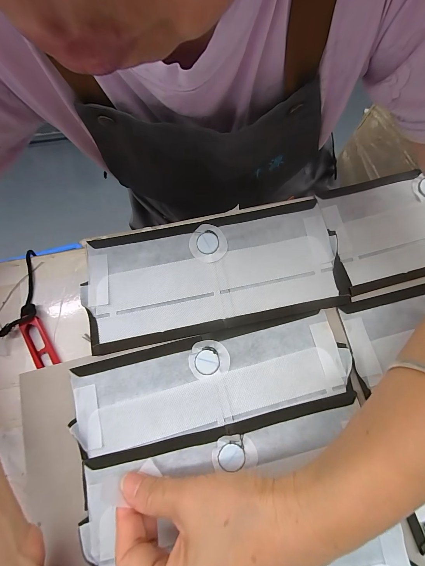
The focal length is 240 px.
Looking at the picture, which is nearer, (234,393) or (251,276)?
(234,393)

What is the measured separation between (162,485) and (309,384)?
13.8cm

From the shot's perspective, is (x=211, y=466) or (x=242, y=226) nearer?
(x=211, y=466)

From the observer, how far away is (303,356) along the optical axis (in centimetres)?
22.2

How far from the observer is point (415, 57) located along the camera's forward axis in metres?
0.145

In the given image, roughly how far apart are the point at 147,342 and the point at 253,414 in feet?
0.369

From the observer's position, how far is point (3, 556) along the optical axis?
0.507 feet

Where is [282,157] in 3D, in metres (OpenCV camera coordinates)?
(0.074, -0.133, 0.260)

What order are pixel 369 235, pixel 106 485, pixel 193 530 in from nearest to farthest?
pixel 193 530 → pixel 106 485 → pixel 369 235

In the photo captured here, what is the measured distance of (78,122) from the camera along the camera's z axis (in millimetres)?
225

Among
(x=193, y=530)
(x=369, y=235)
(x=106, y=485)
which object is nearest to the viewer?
(x=193, y=530)

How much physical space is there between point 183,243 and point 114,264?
7.0 centimetres

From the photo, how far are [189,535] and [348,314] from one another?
7.91 inches

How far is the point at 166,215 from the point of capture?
462 millimetres

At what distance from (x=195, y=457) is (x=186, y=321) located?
4.38 inches

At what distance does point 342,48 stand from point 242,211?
13.4 cm

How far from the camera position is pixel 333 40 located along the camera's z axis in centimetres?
16.4

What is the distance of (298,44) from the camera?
0.167m

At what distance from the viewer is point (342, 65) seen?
0.575 ft

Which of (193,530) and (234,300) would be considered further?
(234,300)

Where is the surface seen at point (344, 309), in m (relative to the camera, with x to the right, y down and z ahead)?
(0.123, 0.025, 0.228)

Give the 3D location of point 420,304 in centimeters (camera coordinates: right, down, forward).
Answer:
(19.4, 2.0, 22.8)

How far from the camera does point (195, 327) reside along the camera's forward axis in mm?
226
